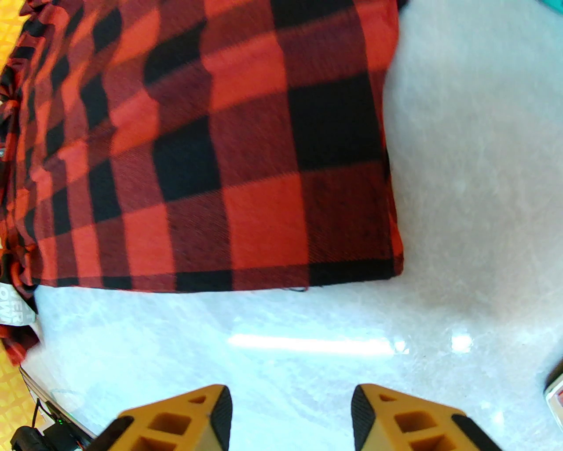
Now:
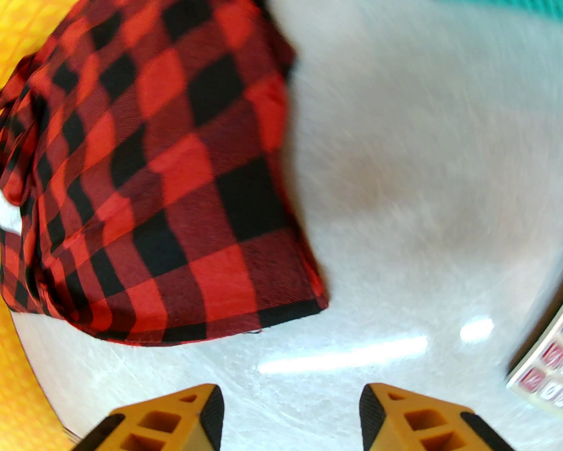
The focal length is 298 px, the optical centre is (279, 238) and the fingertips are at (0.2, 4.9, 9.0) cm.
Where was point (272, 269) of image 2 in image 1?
[340, 212]
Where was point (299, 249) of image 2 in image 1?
[386, 193]
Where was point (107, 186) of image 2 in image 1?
[134, 84]
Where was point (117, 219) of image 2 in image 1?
[135, 125]
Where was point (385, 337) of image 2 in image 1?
[450, 322]
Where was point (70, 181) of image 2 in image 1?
[87, 80]
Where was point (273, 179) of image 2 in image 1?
[374, 100]
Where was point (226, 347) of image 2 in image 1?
[242, 305]
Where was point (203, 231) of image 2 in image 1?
[255, 150]
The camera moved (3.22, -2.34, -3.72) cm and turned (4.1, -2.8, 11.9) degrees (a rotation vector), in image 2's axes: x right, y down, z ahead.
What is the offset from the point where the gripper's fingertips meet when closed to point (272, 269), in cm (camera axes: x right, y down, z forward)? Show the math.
In image 1: (340, 212)
Lens distortion: small
Without the rotation = (340, 212) rotated by (-4.1, 2.8, -11.9) degrees = (350, 219)
Disparity in x = 350 − 272 = 78 px
Pixels from centre = 350 − 279 = 71 px
Depth = (focal length × move right − pixels from centre × move ahead) / disparity = (298 × 3.22 − 71 × (-3.72)) / 78 = (959.56 − (-264.12)) / 78 = 1223.68 / 78 = 15.7 cm
Right of the camera = (x − centre x) × depth / focal length = (272 − 279) × 15.7 / 298 = -0.4 cm
Down from the camera = (y − centre y) × depth / focal length = (269 − 238) × 15.7 / 298 = 1.6 cm
Offset = (right, down, depth) − fingertips = (-0.4, 1.6, 15.7) − (0.2, 4.9, 9.0) = (-0.6, -3.3, 6.7) cm
Would the fingertips close on that exact spot? no
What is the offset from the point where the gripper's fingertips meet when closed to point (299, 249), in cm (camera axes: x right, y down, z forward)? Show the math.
In image 1: (386, 193)
Lens distortion: small
Without the rotation = (386, 193) rotated by (-4.1, 2.8, -11.9) degrees = (392, 191)
Disparity in x = 392 − 299 = 93 px
Pixels from centre = 392 − 279 = 113 px
Depth = (focal length × move right − pixels from centre × move ahead) / disparity = (298 × 3.22 − 113 × (-3.72)) / 93 = (959.56 − (-420.36)) / 93 = 1379.92 / 93 = 14.8 cm
Right of the camera = (x − centre x) × depth / focal length = (299 − 279) × 14.8 / 298 = 1.0 cm
Down from the camera = (y − centre y) × depth / focal length = (249 − 238) × 14.8 / 298 = 0.5 cm
Offset = (right, down, depth) − fingertips = (1.0, 0.5, 14.8) − (0.2, 4.9, 9.0) = (0.8, -4.4, 5.8) cm
Would the fingertips close on that exact spot? no
